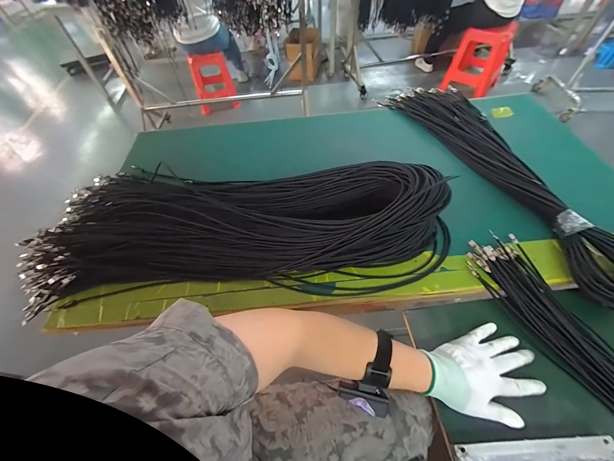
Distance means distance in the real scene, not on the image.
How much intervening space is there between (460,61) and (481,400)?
258.8 centimetres

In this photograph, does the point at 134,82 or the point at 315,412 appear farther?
the point at 134,82

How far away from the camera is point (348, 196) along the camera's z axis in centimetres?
53.1

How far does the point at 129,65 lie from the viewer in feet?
5.922

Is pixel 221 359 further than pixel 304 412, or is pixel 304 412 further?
pixel 304 412

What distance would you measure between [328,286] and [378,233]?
0.133 meters

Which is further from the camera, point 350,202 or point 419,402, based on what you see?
point 350,202

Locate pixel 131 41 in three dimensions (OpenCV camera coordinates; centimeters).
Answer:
(-109.1, -117.4, 163.4)

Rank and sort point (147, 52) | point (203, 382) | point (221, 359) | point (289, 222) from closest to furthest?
point (203, 382) < point (221, 359) < point (289, 222) < point (147, 52)

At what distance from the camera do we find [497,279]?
0.464m

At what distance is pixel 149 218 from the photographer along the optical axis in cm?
52.9

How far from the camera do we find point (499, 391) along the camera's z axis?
367mm

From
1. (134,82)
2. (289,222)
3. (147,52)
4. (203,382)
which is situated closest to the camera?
(203,382)

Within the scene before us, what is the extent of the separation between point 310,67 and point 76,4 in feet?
5.356

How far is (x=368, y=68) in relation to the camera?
95.48 inches

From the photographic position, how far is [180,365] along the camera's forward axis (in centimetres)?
20.8

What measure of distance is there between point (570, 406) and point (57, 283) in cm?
86.3

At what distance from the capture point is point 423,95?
0.821m

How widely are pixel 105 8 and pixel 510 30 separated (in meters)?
2.661

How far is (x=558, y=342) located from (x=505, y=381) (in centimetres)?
12.2

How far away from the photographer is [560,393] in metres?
0.371

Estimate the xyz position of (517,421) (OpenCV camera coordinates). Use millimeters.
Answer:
(286, 258, 356)

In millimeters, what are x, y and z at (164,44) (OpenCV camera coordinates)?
(-983, -1282, 1816)
